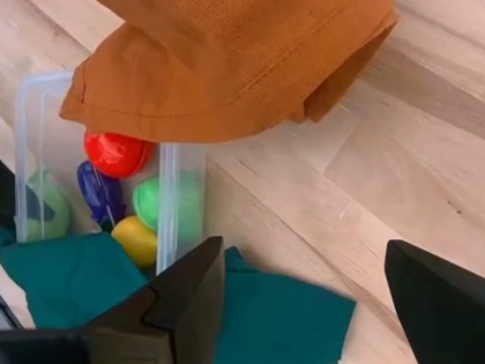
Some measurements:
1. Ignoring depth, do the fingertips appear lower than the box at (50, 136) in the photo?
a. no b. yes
b
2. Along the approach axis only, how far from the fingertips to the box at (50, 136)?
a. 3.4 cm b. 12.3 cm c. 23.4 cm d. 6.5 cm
c
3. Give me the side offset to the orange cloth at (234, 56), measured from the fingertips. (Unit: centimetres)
2.0 cm to the left.
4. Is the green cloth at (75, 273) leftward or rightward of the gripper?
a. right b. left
b
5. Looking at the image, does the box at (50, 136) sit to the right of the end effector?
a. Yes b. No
b
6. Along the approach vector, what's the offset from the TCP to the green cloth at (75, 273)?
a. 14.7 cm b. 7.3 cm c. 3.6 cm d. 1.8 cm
a
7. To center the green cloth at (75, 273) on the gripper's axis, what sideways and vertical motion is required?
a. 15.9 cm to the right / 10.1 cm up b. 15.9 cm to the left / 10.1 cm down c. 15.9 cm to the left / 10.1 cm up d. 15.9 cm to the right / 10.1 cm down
b
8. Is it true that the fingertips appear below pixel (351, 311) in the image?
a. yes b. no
b
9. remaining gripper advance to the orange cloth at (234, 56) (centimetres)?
1.5 cm.
